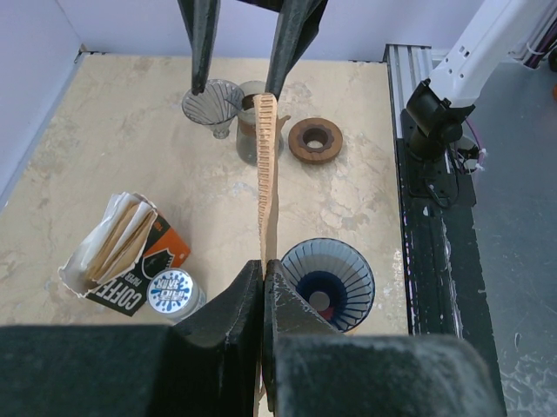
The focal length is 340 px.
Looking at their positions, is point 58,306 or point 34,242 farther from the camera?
point 34,242

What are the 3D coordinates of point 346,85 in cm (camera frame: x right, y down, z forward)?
(13.7, -26.9, 72.2)

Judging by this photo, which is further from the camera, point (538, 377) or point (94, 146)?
point (94, 146)

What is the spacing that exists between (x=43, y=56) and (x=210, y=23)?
2.601ft

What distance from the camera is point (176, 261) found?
0.526 m

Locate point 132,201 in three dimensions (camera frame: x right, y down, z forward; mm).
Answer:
(-197, -13, 441)

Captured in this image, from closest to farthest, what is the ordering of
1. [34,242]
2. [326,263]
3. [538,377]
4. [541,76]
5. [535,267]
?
[326,263]
[538,377]
[535,267]
[34,242]
[541,76]

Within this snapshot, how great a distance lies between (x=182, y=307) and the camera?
443mm

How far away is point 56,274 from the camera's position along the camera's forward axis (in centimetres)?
54.2

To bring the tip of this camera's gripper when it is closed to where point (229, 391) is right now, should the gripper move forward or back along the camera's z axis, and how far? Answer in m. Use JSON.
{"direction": "back", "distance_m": 0.090}

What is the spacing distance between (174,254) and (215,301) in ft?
1.447

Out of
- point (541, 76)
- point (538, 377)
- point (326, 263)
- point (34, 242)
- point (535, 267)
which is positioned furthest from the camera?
point (541, 76)

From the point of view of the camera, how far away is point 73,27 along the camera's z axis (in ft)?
2.597

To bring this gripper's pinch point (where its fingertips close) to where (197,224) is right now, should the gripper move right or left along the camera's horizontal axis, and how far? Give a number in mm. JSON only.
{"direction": "left", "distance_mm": 136}

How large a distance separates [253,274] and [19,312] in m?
0.574

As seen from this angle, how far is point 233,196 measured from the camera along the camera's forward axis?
0.600 m

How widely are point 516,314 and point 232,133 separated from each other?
0.563 metres

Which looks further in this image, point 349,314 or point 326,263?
point 326,263

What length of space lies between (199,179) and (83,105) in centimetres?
33.9

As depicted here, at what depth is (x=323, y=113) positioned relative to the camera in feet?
2.253

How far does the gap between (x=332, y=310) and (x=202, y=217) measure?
300mm

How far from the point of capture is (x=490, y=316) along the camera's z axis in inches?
19.08

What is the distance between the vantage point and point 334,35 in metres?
0.745

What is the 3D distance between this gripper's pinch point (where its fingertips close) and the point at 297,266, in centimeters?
21.1

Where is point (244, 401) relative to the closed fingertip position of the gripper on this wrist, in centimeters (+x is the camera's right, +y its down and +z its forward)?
(-0.1, 1.8, -7.3)

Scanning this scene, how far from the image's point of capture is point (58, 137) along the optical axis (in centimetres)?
67.9

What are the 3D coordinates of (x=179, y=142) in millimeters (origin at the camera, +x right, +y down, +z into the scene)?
(-202, -134, 662)
